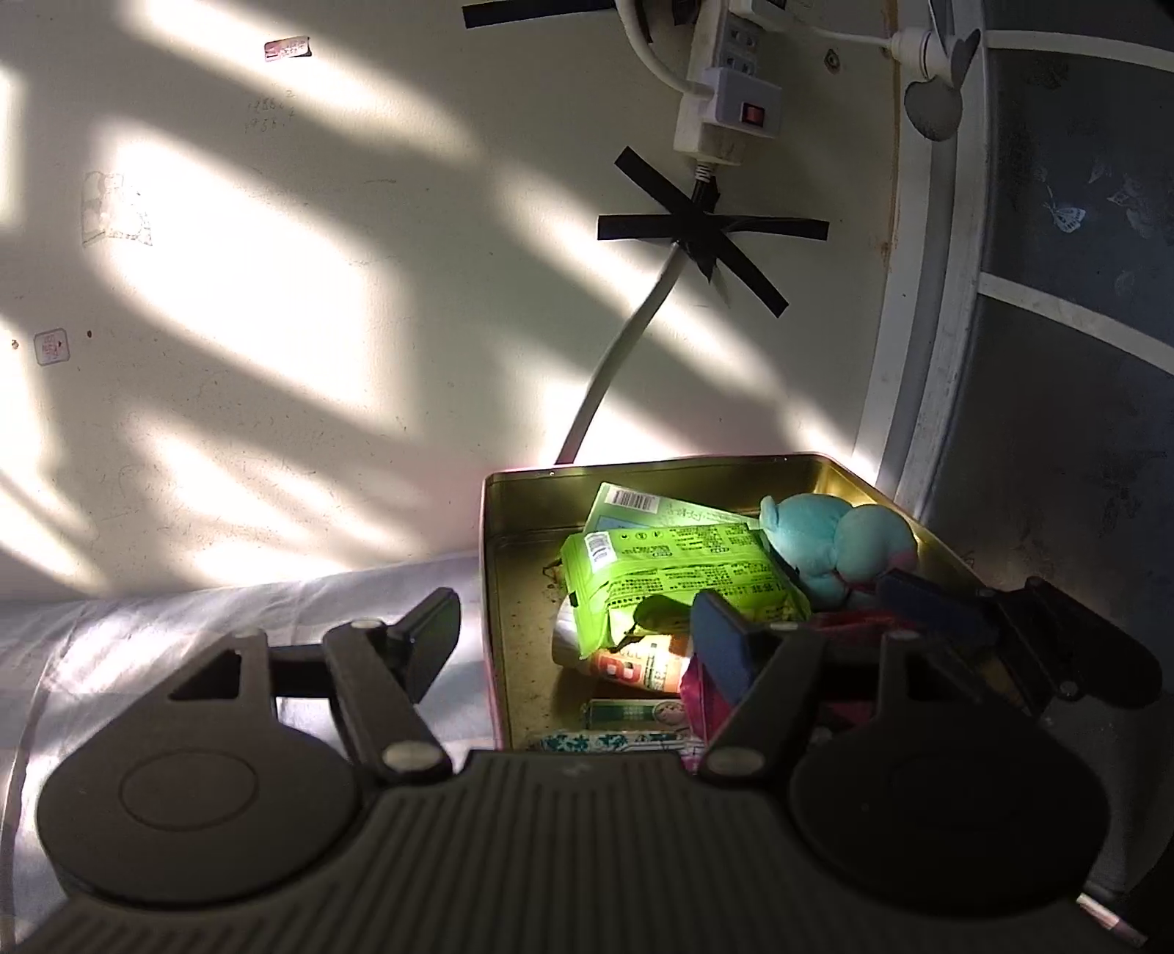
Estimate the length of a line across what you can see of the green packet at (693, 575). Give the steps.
Physical size ≈ 11.4 cm
Opposite edges: (571, 597), (771, 562)
Size in the image = √((771 − 571)² + (597 − 562)²) = 203 px
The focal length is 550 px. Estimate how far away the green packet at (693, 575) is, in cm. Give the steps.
Depth = focal length × physical size / size in the image = 550 × 11.4 / 203 = 30.9 cm
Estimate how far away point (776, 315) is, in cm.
46.2
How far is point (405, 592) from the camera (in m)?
0.389
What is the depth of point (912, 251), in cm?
45.1
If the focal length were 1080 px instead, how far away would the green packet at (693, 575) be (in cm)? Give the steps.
Depth = focal length × physical size / size in the image = 1080 × 11.4 / 203 = 60.7 cm
